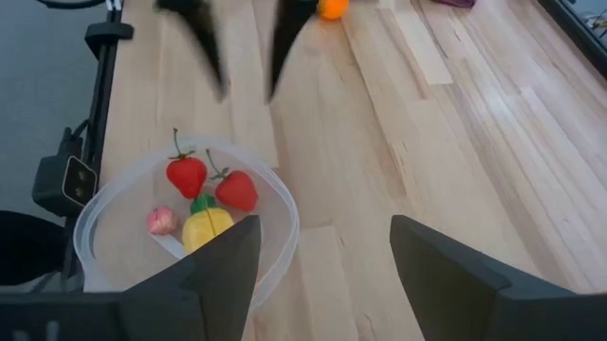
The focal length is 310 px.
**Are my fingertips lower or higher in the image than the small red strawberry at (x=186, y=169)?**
lower

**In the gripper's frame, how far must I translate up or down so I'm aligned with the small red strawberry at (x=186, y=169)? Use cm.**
4.6 centimeters down

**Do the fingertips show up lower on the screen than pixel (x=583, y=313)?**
no

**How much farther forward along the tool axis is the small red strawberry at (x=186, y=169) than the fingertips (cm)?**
18.3 centimeters

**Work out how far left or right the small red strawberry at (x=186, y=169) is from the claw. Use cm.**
12.2 centimeters left

